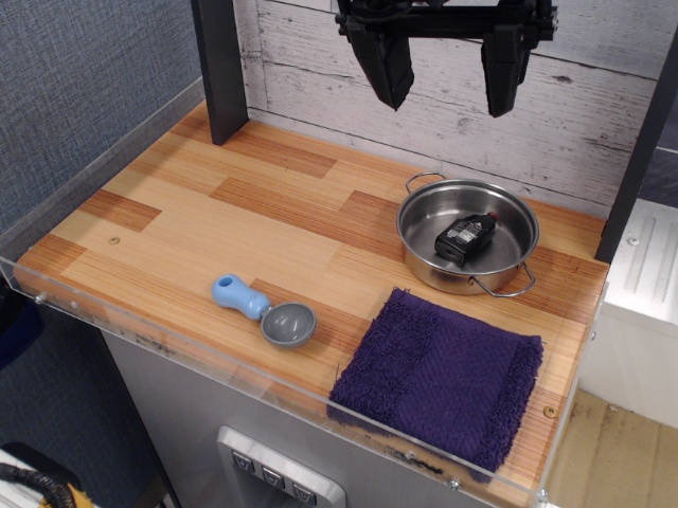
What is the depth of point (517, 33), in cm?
26.8
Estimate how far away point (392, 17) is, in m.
0.30
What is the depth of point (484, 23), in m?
0.28
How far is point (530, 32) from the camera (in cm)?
27.3
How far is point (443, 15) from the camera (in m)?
0.29
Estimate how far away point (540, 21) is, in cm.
26.7
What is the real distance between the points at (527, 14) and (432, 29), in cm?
4.2
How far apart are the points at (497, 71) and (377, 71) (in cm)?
5.9
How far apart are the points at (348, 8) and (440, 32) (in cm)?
4.7
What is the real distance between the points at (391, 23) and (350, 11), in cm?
2.3
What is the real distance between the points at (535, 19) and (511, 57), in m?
0.02
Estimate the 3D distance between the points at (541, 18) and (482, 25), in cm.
2.5
